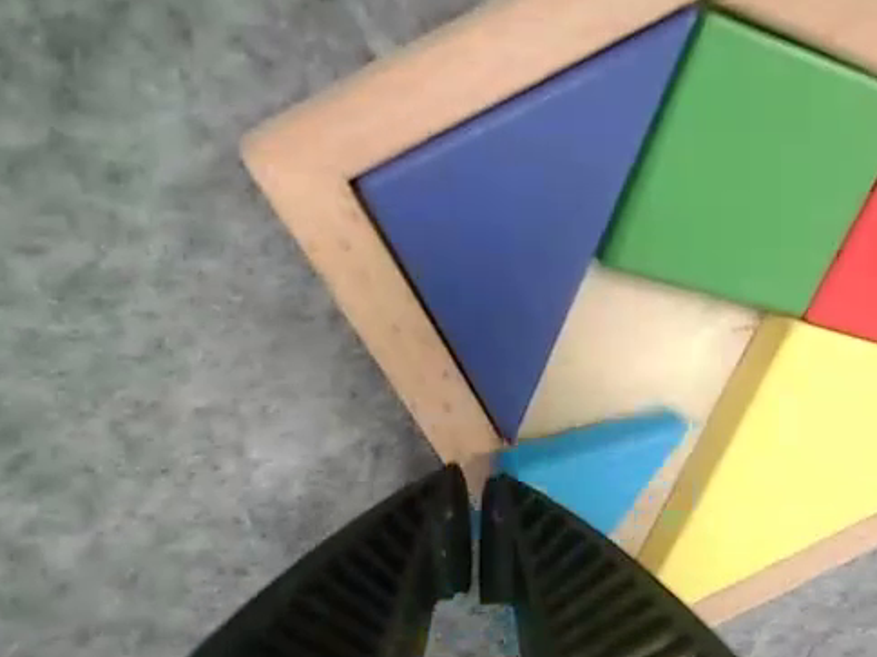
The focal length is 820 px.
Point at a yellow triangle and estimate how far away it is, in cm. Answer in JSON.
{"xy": [845, 457], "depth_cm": 15.4}
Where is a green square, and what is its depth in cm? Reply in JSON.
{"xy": [754, 169], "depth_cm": 12.1}
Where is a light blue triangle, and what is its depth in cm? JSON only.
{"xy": [600, 460], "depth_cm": 14.1}
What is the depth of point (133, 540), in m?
0.136
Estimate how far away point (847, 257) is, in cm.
13.3
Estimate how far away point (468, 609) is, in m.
0.160
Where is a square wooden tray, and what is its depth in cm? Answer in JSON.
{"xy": [394, 95], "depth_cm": 10.5}
